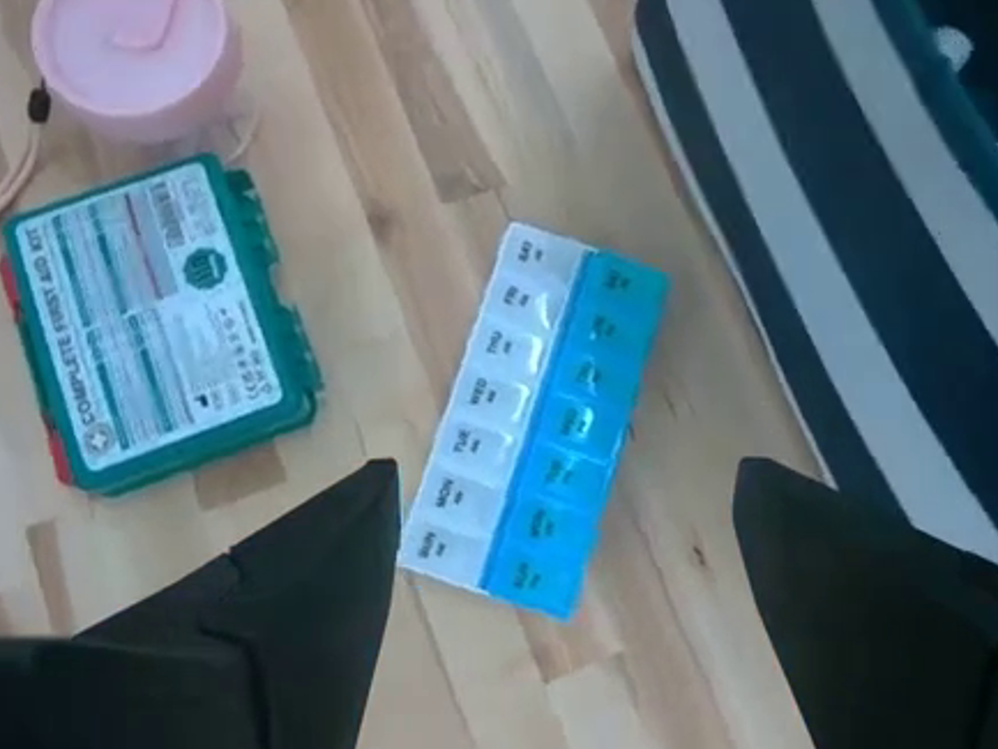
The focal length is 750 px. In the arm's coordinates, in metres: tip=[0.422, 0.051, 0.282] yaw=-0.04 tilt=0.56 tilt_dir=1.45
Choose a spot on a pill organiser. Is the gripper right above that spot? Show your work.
Pill organiser: pixel (533, 425)
Where the gripper would land: (491, 503)
Gap right in the image ~ 0.020 m
Gap up in the image ~ 0.039 m
Image right, in the arm's axes = (cos(yaw), sin(yaw)) = (cos(-0.04), sin(-0.04)) = (0.999, -0.040)
Image up, in the arm's axes = (-sin(yaw), cos(yaw)) = (0.040, 0.999)
Move = gap right * image right + gap up * image up = 0.020 * (0.999, -0.040) + 0.039 * (0.040, 0.999) = (0.022, 0.038) m
Target = tip + move = (0.422, 0.051) + (0.022, 0.038) = (0.444, 0.089) m
Distance to move = sqrt(0.022**2 + 0.038**2) = 0.044 m
Lined up (within 0.02 m)? 0.044 >= 0.02, so no
